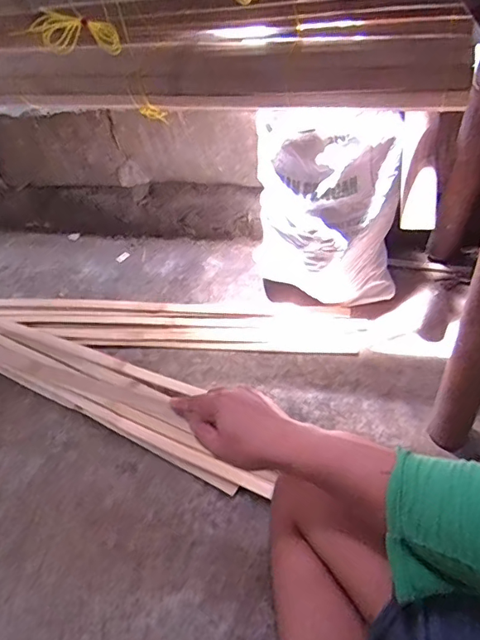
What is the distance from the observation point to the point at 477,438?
0.794 metres

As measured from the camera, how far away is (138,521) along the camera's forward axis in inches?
30.69

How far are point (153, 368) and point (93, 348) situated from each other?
0.431 ft

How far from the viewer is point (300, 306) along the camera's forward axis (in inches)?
40.26

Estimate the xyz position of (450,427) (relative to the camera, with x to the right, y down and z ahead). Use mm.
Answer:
(324, 165, 745)

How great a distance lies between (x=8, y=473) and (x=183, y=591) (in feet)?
1.250

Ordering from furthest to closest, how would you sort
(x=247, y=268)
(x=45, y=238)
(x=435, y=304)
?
(x=45, y=238), (x=247, y=268), (x=435, y=304)

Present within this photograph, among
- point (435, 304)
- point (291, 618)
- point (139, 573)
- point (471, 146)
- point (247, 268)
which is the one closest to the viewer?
point (291, 618)

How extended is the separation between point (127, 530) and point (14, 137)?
86.9 centimetres

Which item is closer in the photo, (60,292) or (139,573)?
(139,573)

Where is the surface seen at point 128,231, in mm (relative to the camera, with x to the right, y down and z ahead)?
(-278, -223, 1239)

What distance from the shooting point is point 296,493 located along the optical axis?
1.789 ft

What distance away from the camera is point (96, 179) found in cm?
114.6

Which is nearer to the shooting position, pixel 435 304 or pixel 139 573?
pixel 139 573

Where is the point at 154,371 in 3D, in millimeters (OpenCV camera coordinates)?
(-162, 97, 944)

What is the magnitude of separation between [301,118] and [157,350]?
0.517m

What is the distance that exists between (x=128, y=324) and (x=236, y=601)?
1.829ft

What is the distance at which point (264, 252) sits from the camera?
3.389 feet

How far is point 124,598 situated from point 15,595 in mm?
169

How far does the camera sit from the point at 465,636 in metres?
0.450

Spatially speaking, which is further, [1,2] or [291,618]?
[1,2]

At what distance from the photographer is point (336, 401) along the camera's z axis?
34.46 inches

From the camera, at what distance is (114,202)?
3.871ft
